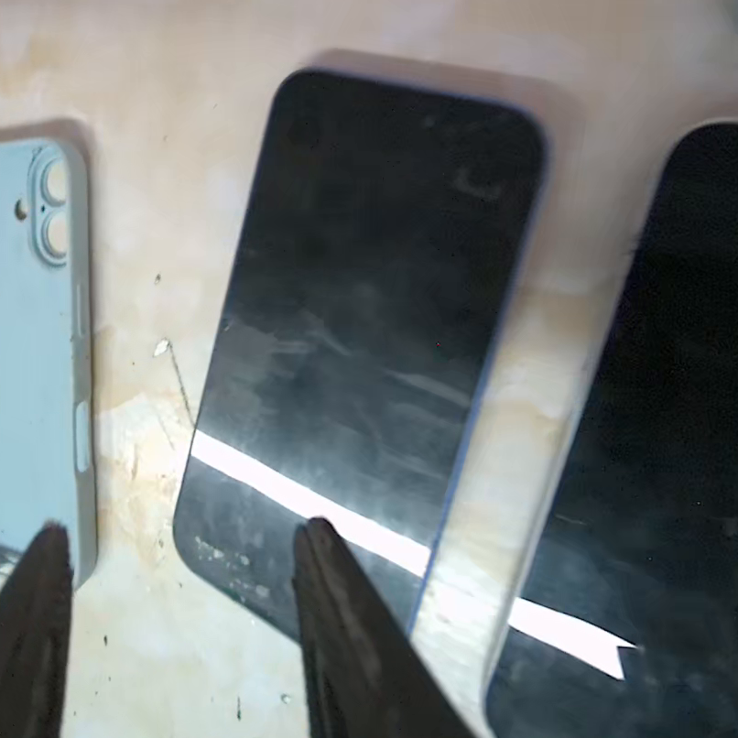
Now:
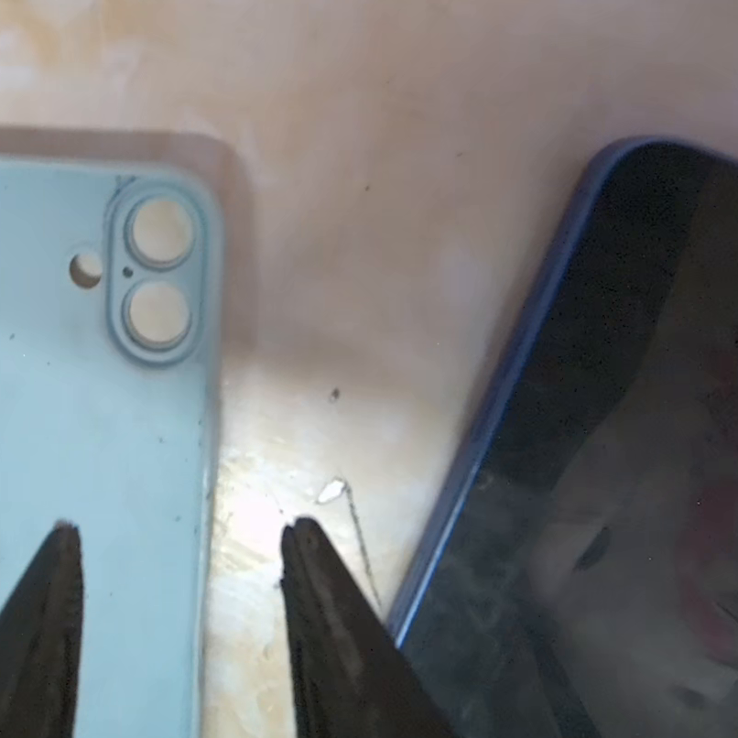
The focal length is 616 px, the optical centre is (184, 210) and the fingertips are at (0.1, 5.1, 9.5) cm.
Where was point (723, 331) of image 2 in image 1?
[366, 197]
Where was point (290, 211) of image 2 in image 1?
[122, 160]
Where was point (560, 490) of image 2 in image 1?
[278, 326]
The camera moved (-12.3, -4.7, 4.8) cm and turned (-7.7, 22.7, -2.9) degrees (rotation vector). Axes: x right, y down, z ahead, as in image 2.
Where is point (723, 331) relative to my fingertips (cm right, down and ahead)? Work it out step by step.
In image 1: (366, 197)
Lens distortion: small
With the camera's turn undone = (366, 197) rotated by (7.7, -22.7, 2.9) degrees = (120, 117)
Disparity in x = 120 - 723 = -603 px
Pixels from centre = 120 - 184 = -64 px
Depth = (focal length · move right - pixels from centre · move ahead) / disparity = (616 · (-12.3) - (-64) · 4.8) / (-603) = (-7576.8 - (-307.2)) / (-603) = -7269.6 / (-603) = 12.1 cm
Right of the camera ≈ 10.6 cm
Down from the camera ≈ 2.2 cm
Offset = (right, down, depth) - fingertips = (10.6, 2.2, 12.1) - (0.1, 5.1, 9.5) = (10.5, -2.9, 2.6) cm
Between the fingers? no
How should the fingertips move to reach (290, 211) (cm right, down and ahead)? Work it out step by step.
In image 1: (122, 160)
Lens distortion: small
With the camera's turn undone = (122, 160) rotated by (7.7, -22.7, 2.9) degrees = (-149, 51)
Disparity in x = -149 - 290 = -439 px
Pixels from centre = -149 - 184 = -333 px
Depth = (focal length · move right - pixels from centre · move ahead) / disparity = (616 · (-12.3) - (-333) · 4.8) / (-439) = (-7576.8 - (-1598.4)) / (-439) = -5978.4 / (-439) = 13.6 cm
Right of the camera = (x - centre x) · depth / focal length = (290 - 184) · 13.6 / 616 = 2.3 cm
Down from the camera = (y - centre y) · depth / focal length = (211 - 210) · 13.6 / 616 = 0.0 cm
Offset = (right, down, depth) - fingertips = (2.3, 0.0, 13.6) - (0.1, 5.1, 9.5) = (2.2, -5.1, 4.1) cm
Between the fingers? no
